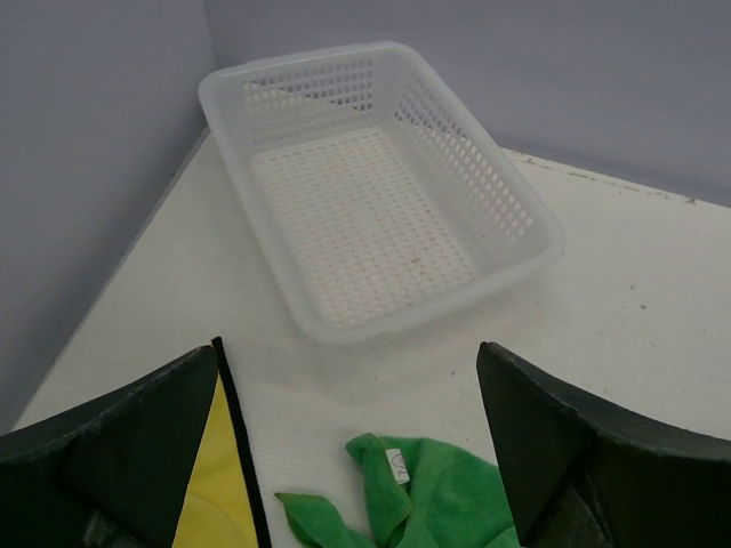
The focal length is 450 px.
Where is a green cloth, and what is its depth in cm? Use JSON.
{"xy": [452, 502], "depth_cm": 37.4}
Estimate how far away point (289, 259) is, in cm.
48.3
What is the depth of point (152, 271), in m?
0.462
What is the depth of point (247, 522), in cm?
34.9
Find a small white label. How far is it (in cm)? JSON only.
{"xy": [394, 456], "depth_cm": 37.6}
